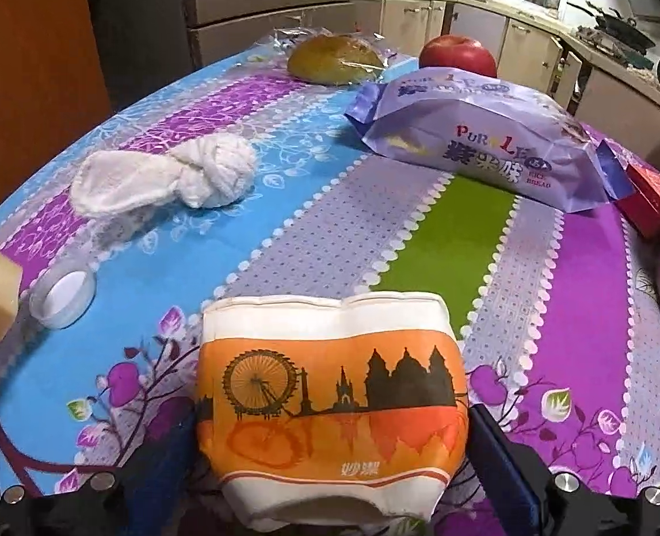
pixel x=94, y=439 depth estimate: 0.106 m
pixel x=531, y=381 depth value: 0.127 m
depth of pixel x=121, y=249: 0.172 m
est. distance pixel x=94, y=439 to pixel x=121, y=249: 0.105 m
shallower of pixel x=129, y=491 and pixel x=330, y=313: pixel x=129, y=491
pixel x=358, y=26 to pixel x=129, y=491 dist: 1.121 m
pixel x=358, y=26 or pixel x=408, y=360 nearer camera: pixel x=408, y=360
